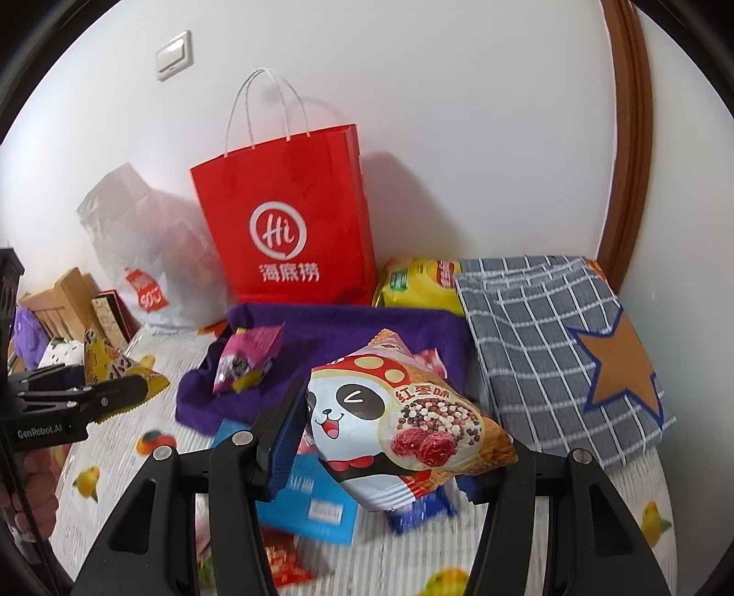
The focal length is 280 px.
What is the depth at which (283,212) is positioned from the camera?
327 millimetres

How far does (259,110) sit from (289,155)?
179 mm

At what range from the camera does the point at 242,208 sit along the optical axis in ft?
1.075

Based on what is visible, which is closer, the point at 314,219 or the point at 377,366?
the point at 377,366

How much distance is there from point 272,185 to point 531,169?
1.296 feet

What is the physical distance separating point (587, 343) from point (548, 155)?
0.996ft

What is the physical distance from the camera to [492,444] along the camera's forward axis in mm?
65

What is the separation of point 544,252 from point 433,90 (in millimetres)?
345

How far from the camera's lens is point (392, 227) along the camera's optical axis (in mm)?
457

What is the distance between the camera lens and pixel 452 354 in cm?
32.0

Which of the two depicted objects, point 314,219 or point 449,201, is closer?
point 314,219

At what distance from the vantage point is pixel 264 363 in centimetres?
32.7

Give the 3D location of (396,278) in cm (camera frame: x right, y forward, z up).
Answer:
(3.5, 41.8, 5.0)

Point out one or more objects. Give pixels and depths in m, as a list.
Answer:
- yellow bag (418, 283): 0.412 m
- grey checked cloth (550, 329): 0.330 m
- panda snack bag (398, 421): 0.072 m
- pink packet (248, 361): 0.314 m

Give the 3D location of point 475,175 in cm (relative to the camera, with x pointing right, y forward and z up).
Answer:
(16.2, 39.0, 21.7)

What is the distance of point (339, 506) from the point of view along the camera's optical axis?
0.579 ft

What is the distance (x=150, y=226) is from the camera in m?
0.313

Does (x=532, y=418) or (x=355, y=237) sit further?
(x=355, y=237)
